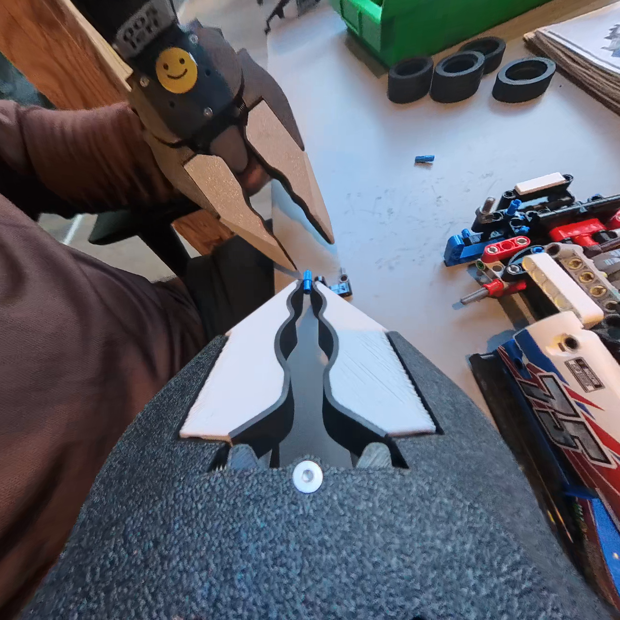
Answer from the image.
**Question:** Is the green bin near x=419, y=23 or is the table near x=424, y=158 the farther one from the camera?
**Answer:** Looks like the green bin.

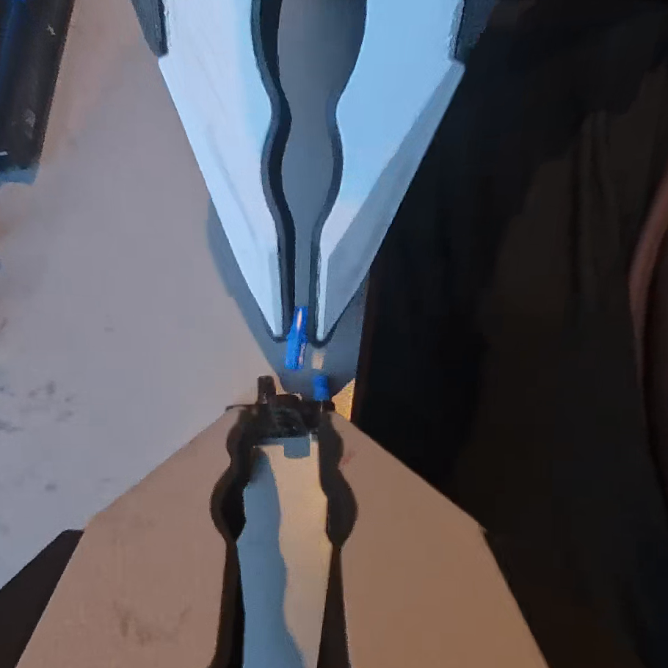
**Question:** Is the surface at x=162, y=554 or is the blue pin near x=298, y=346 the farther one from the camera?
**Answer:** Looks like the blue pin near x=298, y=346.

